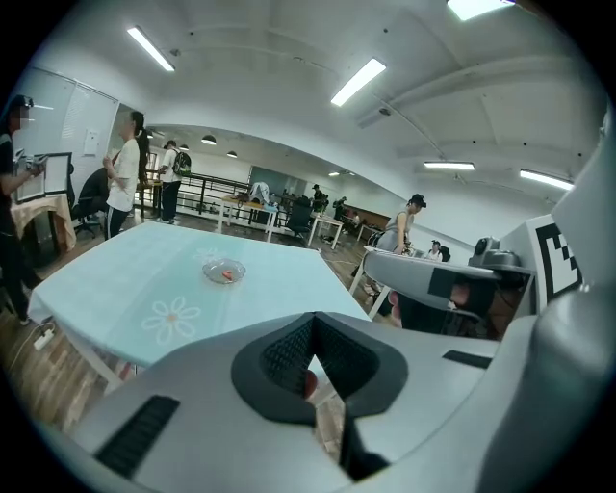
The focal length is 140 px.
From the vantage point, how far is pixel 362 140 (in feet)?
9.769

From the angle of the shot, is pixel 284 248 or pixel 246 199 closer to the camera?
pixel 284 248

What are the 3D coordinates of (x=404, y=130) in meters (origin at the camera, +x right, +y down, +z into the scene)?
(2.080, -2.491, 2.338)

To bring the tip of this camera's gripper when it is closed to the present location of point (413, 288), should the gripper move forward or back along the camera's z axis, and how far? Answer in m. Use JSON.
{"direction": "back", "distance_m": 0.022}

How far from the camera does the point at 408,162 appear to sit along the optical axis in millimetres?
3479

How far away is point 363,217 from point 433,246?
112.72 inches

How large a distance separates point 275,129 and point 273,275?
3.170 meters

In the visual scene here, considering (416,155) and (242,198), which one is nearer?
(242,198)

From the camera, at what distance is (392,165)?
343.0cm

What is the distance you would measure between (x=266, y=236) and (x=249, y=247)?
2.218m

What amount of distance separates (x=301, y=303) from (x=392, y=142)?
4498mm

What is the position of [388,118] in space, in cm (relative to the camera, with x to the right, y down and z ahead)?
(164.7, -262.1, 223.6)

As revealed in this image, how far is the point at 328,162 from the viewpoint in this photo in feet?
10.020

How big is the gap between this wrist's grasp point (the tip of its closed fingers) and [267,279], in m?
0.487

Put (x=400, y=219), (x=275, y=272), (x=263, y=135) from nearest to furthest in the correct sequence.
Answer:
(x=275, y=272), (x=400, y=219), (x=263, y=135)

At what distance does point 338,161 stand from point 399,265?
3599mm

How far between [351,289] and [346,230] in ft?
12.507

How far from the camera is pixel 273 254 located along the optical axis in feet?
2.533

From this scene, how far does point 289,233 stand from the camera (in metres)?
3.399

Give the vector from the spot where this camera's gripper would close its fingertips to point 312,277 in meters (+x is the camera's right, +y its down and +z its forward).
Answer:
(0.007, 0.101, 0.557)

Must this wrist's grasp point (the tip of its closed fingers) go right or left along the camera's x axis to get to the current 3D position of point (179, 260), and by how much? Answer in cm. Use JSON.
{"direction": "left", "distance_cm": 52.2}

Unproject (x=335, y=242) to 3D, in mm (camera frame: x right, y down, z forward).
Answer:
(629, -60, 3439)

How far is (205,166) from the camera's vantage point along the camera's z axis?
4.191 metres

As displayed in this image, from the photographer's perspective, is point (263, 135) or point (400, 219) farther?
point (263, 135)

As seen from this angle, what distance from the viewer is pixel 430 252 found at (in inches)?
102.44

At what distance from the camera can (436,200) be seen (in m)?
2.937

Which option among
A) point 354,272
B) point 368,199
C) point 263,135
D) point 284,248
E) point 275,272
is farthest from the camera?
point 368,199
